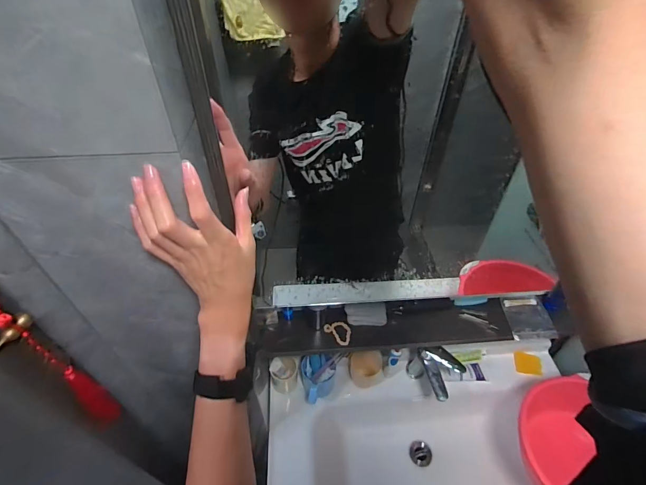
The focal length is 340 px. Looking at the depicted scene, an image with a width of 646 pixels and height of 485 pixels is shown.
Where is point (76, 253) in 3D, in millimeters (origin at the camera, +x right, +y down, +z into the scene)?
(-270, 12, 377)

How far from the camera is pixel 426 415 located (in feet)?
3.068

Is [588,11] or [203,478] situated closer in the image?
[588,11]

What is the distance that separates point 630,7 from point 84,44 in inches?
12.06

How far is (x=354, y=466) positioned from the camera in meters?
0.899

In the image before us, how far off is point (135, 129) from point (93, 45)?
60mm

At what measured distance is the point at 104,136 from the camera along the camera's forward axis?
282 mm

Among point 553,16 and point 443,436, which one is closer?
point 553,16

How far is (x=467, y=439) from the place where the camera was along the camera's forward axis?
0.911 metres

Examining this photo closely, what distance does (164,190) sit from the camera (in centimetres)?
31.5

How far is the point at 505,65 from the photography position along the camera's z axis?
6.56 inches

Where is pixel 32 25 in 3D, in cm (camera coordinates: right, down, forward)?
(-19.6, -14.7, 23.2)

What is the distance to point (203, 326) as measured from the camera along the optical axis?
0.389 m

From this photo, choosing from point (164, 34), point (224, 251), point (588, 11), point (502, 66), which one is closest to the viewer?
point (588, 11)

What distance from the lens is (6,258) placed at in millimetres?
342

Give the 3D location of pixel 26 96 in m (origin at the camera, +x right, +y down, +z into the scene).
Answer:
(-0.225, -0.111, 0.261)

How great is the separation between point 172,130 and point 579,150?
11.17 inches

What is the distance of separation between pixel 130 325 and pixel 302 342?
15.12 inches

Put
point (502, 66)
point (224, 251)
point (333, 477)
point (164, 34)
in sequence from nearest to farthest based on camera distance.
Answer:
1. point (502, 66)
2. point (164, 34)
3. point (224, 251)
4. point (333, 477)

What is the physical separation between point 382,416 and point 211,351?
2.339 feet

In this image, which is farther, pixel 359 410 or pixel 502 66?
pixel 359 410

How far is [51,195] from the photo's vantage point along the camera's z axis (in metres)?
0.324

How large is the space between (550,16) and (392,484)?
1058 millimetres
